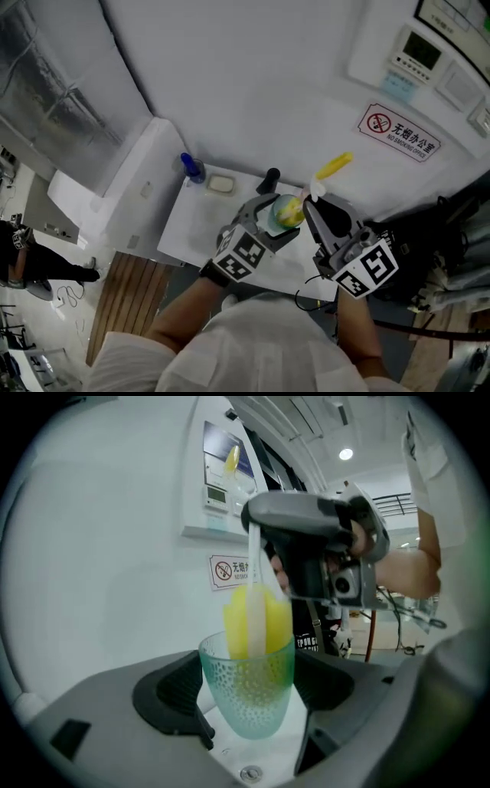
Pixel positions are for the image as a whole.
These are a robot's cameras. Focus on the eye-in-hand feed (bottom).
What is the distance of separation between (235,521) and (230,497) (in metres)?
0.100

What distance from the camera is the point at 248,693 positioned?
0.046 m

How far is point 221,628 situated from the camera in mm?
358

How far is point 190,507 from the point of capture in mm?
261

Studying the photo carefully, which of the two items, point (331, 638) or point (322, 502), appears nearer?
point (322, 502)

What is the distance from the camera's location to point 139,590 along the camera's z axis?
0.213 m

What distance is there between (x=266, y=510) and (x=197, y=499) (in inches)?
12.45

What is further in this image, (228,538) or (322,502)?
(228,538)

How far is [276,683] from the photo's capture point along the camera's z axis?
0.049m

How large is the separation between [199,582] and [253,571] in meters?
0.260

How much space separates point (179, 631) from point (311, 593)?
310mm

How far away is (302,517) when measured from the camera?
9.3 cm

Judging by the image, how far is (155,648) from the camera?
0.223m

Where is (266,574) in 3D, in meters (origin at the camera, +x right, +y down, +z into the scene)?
(0.098, -0.086, 0.542)

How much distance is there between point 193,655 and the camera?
56mm

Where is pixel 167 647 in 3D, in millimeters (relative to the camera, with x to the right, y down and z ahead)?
(-202, 142, 243)

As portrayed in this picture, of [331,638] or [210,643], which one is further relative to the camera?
[331,638]
